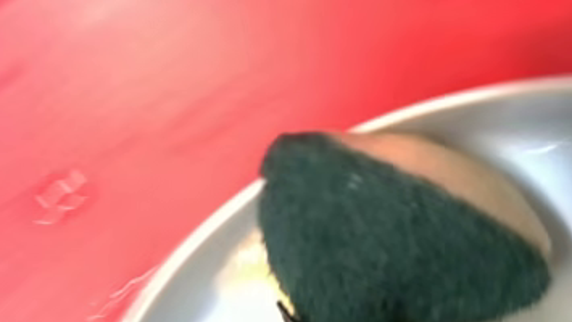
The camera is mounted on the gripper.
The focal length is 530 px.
Range to the surface at (395, 65)? -> approximately 9.8cm
Let me know whether the surface at (157, 140) is farther from the camera than 21cm. -> no
Quick one: how much further out is the surface at (99, 24) than the surface at (564, 142)? -> approximately 2.7cm
Next, the distance between the surface at (240, 205) and the surface at (395, 65). -> approximately 4.2cm
Where along the depth axis is the surface at (129, 76), counting from the camera? -> approximately 11.2cm
distance from camera to the surface at (277, 111)? -> approximately 10.5cm
